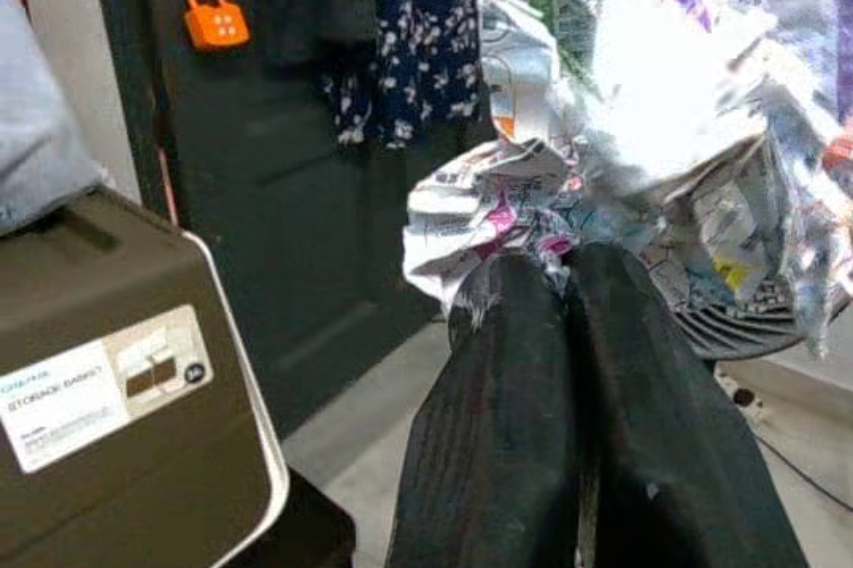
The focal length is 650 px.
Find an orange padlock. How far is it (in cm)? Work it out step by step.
Pixel: (216, 26)
Endpoints: (187, 23), (237, 6)
Apparent size = sqrt((237 - 187)**2 + (23 - 6)**2) = 53 px
True size ~ 6.2 cm
Distance = focal length * true size / apparent size = 650 * 6.2 / 53 = 76.0 cm
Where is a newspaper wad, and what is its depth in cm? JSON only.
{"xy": [718, 105], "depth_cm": 10.4}
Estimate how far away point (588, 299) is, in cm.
7.8
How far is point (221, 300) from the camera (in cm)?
38.8
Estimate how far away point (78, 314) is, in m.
0.326
